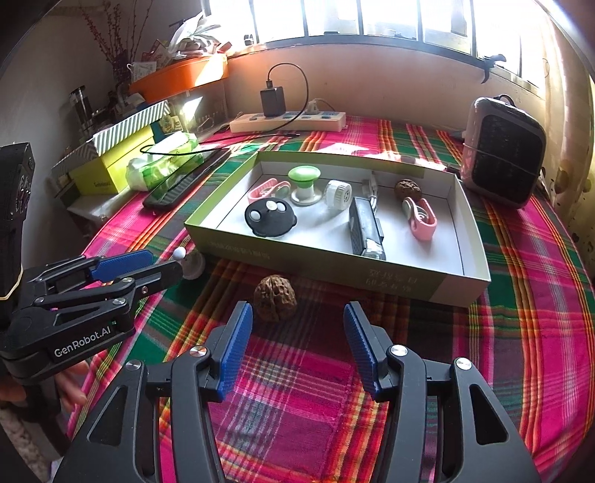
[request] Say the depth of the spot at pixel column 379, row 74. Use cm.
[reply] 39.2 cm.
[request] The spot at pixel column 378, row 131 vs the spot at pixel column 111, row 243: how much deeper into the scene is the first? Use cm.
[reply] 15.3 cm.
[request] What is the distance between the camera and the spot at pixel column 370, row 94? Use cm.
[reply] 43.5 cm.
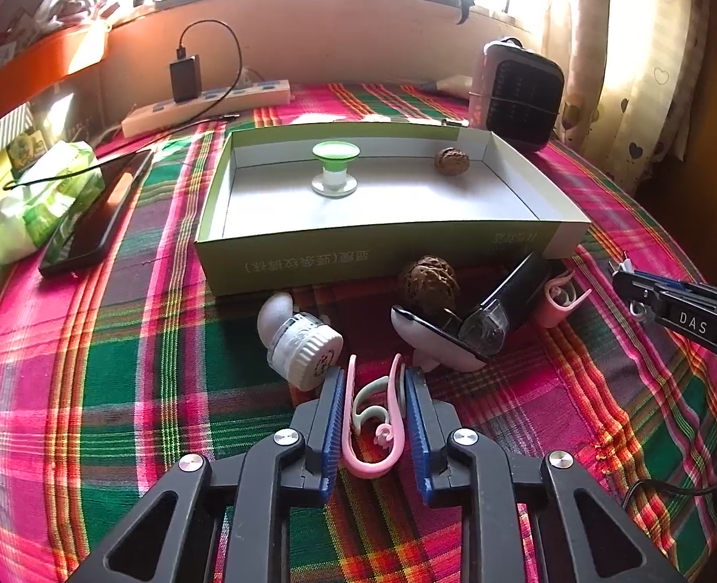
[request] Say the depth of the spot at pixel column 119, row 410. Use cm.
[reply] 10.7 cm.
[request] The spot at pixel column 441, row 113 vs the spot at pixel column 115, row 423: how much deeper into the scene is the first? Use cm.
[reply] 30.3 cm.
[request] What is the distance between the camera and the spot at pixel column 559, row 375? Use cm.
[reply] 13.5 cm.
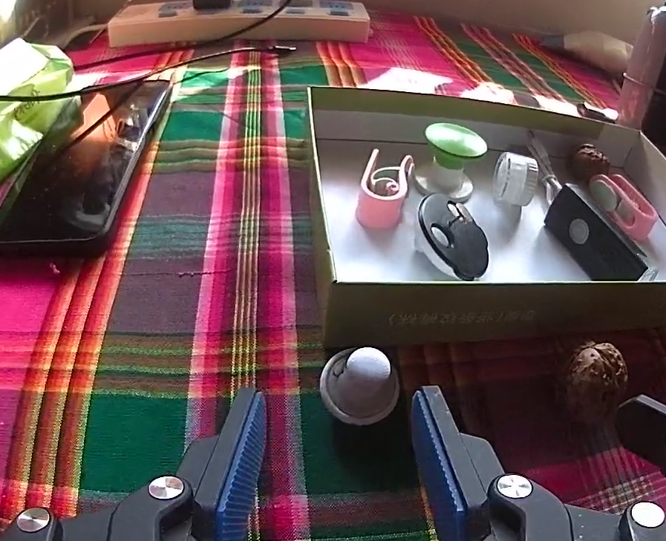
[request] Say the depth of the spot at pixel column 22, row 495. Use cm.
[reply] 11.3 cm.
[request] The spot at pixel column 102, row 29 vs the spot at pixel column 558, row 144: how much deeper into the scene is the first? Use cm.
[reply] 13.1 cm.
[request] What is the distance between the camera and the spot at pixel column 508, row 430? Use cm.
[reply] 14.9 cm.
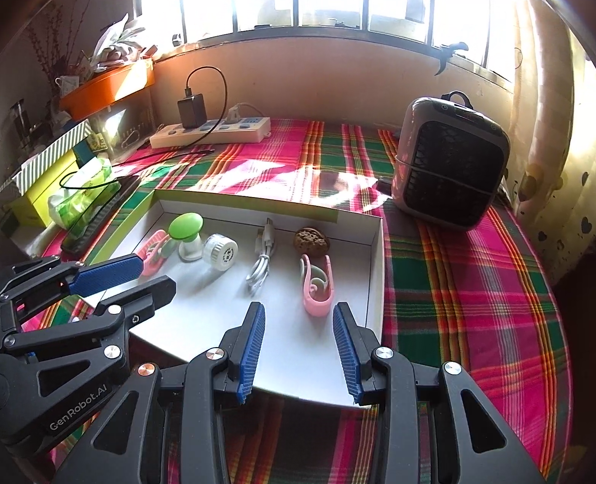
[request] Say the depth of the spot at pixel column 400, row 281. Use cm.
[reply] 18.6 cm.
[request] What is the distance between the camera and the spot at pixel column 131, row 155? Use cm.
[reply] 40.4 cm.
